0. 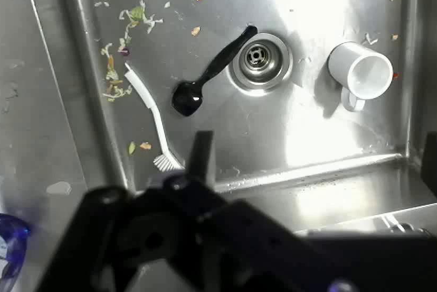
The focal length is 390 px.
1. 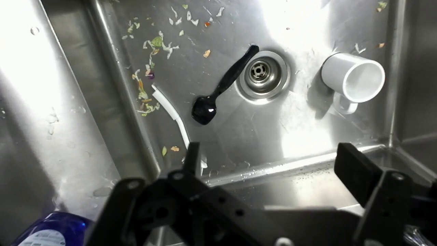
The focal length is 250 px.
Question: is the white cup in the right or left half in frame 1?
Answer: right

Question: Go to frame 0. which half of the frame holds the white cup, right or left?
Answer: right

